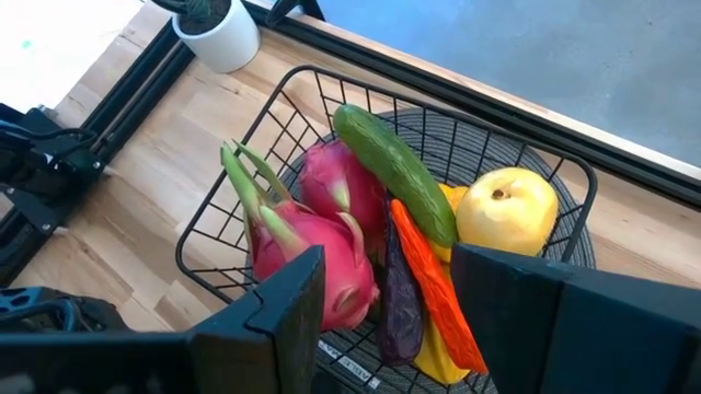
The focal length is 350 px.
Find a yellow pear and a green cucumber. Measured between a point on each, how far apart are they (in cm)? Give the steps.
Yellow pear: at (506, 208), depth ≈ 25.9 cm
Green cucumber: at (393, 170), depth ≈ 31.1 cm
Gap across the image ≈ 8.4 cm
Depth gap = 31.1 - 25.9 = 5.2 cm
Distance = √(gap across the image² + depth gap²) = √(8.4² + 5.2²) = 9.9 cm
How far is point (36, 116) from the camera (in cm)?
57.6
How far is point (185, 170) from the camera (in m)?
0.502
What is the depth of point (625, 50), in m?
1.372
